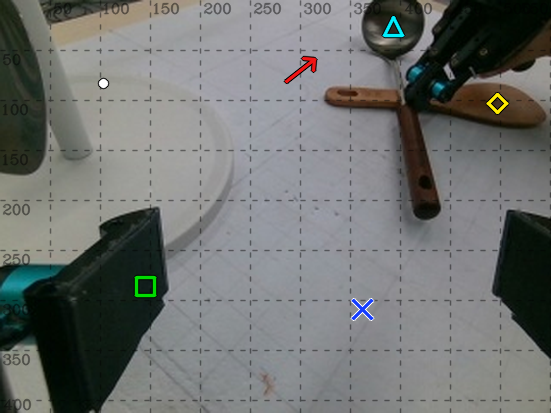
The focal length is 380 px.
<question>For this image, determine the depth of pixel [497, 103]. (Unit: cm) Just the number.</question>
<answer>36.5</answer>
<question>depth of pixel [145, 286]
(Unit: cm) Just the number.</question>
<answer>8.3</answer>
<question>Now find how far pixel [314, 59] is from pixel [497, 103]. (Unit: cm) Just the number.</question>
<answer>19.4</answer>
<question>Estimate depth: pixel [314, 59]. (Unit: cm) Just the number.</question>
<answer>40.7</answer>
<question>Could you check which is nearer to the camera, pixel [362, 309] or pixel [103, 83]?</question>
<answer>pixel [362, 309]</answer>
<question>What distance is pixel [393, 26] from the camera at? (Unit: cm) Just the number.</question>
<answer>41.1</answer>
